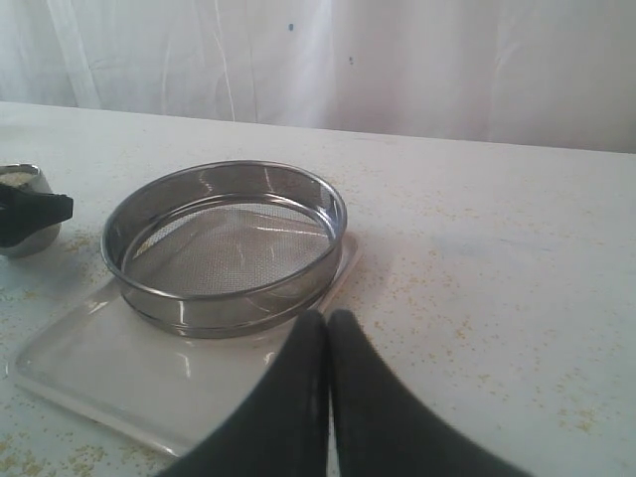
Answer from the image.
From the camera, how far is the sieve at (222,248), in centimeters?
47.8cm

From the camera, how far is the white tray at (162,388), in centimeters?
33.4cm

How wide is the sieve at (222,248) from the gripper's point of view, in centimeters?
18.5cm

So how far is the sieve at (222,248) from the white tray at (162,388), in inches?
6.6in

